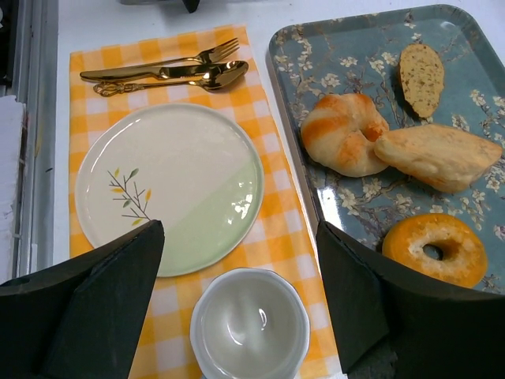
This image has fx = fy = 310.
How far ahead of the fingertips is the seeded bread slice at pixel (421,67), measured along the gripper's pointing direction? Tell me briefly.
The seeded bread slice at pixel (421,67): 0.295 m.

how far left or right do the fingers have to go to be in line with the seeded bread slice at pixel (421,67)
Tell me briefly.
Should be 0.222 m right.

Would the hand remain short of the white plate at pixel (190,167) following a 0.26 m forward move along its axis? Answer yes or no.
no

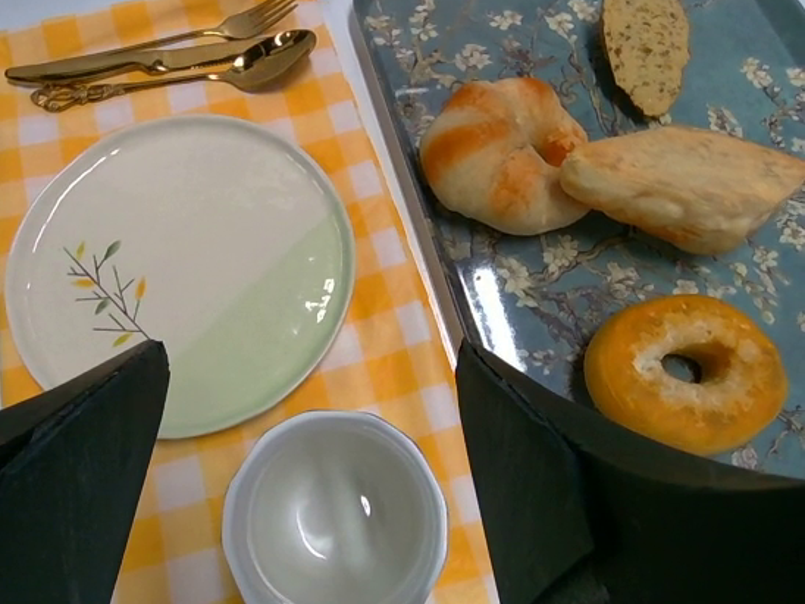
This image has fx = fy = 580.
How far ahead of the fingertips is the seeded bread slice at pixel (647,30), measured along the gripper's pointing direction? Tell me briefly.
The seeded bread slice at pixel (647,30): 0.300 m.

how far left or right do the fingers have to go to be in line with the seeded bread slice at pixel (647,30)
Tell me briefly.
Should be 0.215 m right.

Would the hand remain short of the white plate at pixel (193,232) following a 0.34 m forward move along its axis? Answer yes or no.
no

